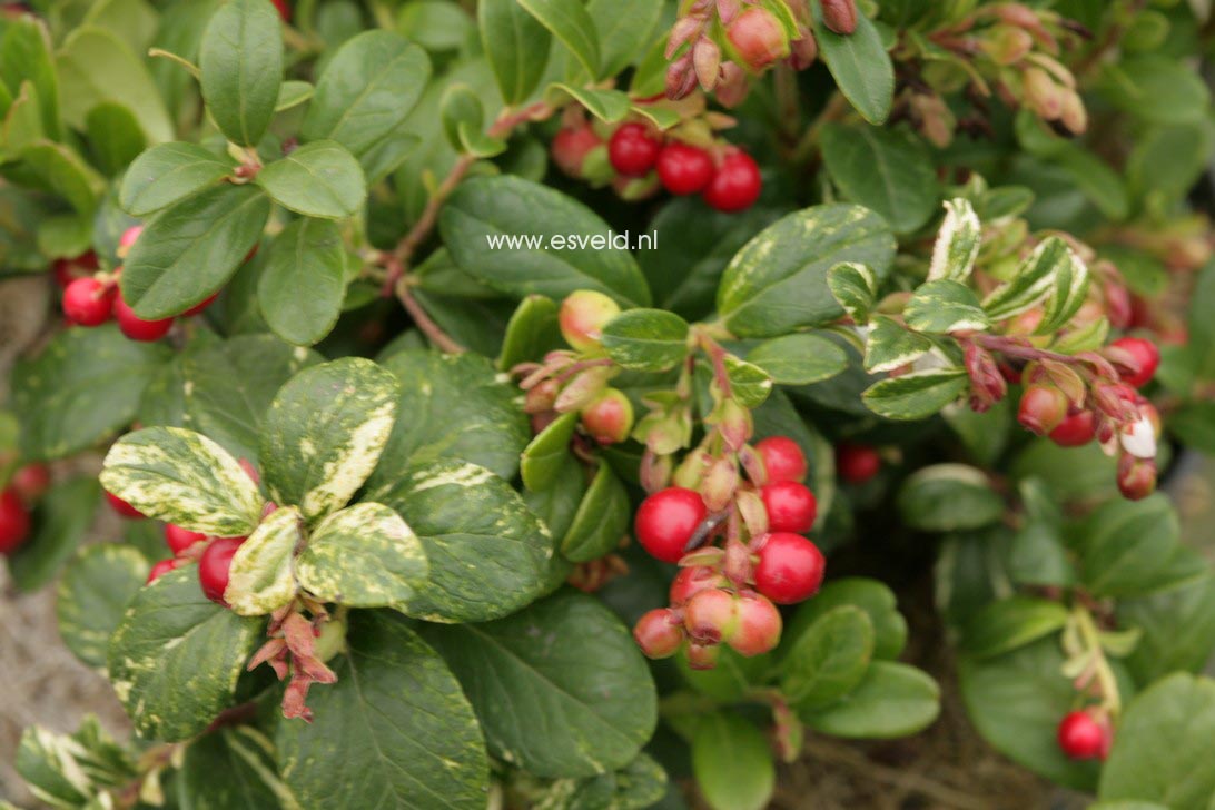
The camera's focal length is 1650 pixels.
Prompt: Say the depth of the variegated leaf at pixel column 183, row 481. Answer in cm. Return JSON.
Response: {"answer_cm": 17.6}

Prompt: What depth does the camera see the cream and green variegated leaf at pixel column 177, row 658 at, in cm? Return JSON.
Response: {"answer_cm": 17.9}

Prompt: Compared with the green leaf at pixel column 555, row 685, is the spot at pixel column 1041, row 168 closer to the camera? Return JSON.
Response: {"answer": false}

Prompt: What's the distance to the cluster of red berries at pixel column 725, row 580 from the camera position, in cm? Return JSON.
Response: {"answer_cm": 17.3}

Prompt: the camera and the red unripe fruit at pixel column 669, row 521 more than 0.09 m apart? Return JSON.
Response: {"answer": true}

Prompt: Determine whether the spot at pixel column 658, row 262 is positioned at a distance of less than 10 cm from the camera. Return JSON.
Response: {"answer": false}

